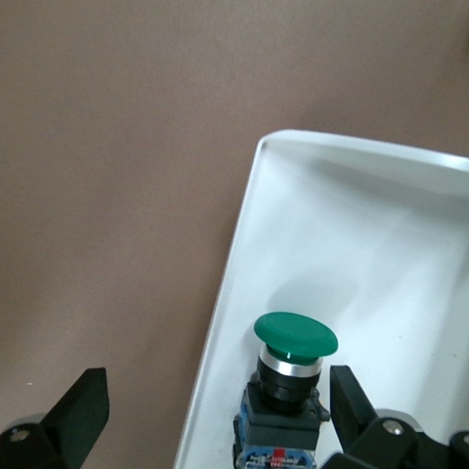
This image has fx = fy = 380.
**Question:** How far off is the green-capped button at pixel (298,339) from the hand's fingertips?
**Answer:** 38 millimeters

